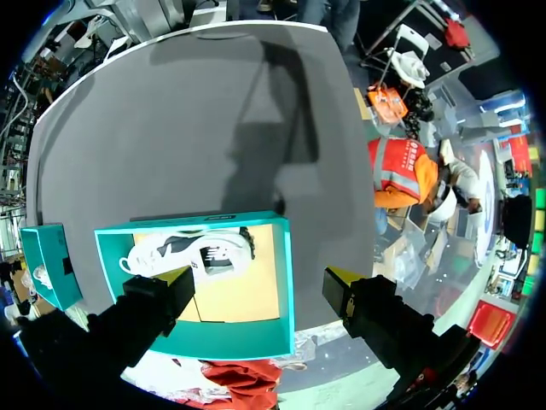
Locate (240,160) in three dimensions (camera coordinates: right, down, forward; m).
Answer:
(-0.056, -0.096, 0.393)

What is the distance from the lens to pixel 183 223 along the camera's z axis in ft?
0.914

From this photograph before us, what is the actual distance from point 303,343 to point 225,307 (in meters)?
1.124

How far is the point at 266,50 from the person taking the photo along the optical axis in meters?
0.386

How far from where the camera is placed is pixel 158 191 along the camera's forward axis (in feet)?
1.238

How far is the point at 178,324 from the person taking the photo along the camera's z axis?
36.4 cm

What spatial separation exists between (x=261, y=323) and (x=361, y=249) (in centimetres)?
32.8

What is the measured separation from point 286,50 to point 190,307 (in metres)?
0.766

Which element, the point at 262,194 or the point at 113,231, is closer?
the point at 113,231

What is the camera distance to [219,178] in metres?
0.390

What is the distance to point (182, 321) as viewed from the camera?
0.378m

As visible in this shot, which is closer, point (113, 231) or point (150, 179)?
point (113, 231)

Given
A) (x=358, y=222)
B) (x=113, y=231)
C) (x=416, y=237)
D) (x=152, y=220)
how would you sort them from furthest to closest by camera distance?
1. (x=416, y=237)
2. (x=358, y=222)
3. (x=152, y=220)
4. (x=113, y=231)

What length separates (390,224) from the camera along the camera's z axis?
127.4 centimetres

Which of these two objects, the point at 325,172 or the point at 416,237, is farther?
the point at 416,237

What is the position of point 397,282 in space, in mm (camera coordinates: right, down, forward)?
(1307, 778, 1294)

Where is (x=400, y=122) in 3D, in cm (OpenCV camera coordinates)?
(126.2, -75.2, 120.6)

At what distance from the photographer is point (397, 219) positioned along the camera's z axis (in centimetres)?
127.4

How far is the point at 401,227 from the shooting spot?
4.221ft

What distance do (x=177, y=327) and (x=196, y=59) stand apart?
742 millimetres

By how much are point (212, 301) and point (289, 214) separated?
286 millimetres

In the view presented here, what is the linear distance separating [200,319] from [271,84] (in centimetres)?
64.3

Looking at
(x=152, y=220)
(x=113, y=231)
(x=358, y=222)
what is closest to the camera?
(x=113, y=231)
